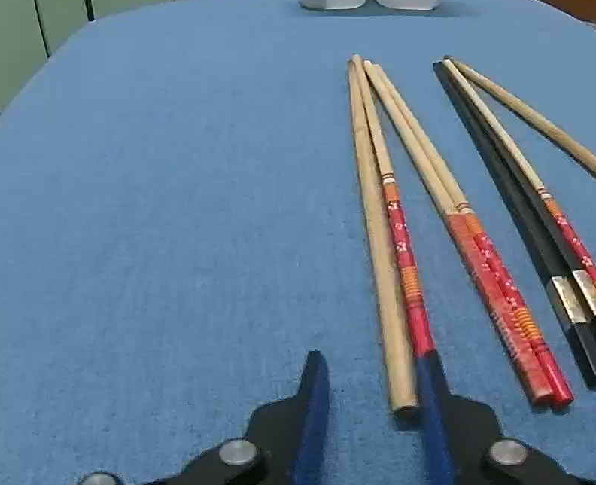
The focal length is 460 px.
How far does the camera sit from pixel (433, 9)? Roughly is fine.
~41 cm
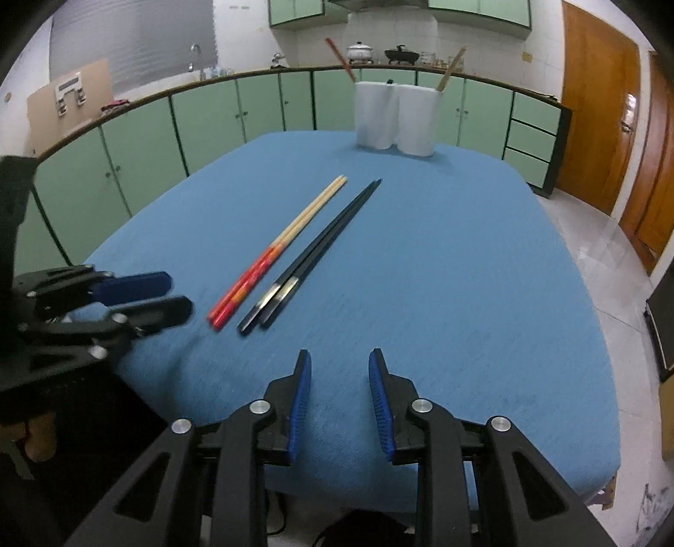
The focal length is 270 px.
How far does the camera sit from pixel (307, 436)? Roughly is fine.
~11 cm
